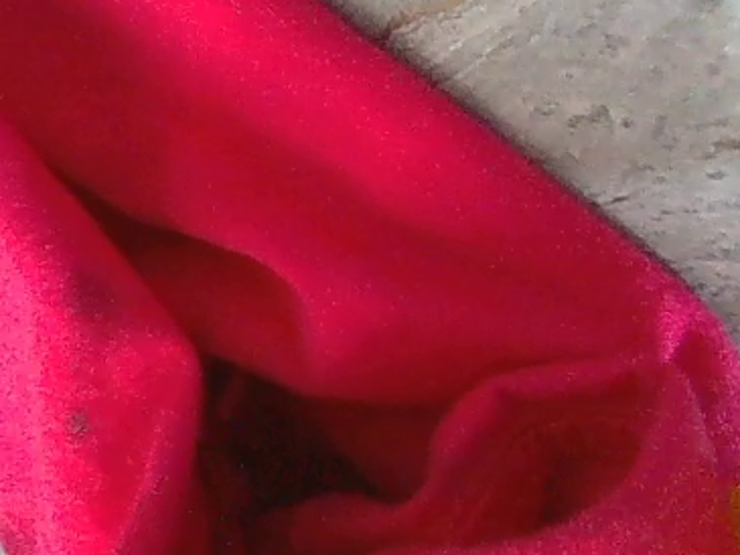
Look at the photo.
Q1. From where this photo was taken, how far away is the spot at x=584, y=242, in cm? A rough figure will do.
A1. It's 10 cm away.

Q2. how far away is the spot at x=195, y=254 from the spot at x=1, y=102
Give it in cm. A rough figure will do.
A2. About 3 cm, straight-line.

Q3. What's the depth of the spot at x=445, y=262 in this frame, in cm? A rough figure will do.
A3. Around 10 cm.

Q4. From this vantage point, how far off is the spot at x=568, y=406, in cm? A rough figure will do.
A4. 10 cm or so.

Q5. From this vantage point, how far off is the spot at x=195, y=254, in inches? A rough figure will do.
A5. The spot at x=195, y=254 sits about 5 in away.

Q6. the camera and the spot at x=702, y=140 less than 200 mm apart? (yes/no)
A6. Yes.

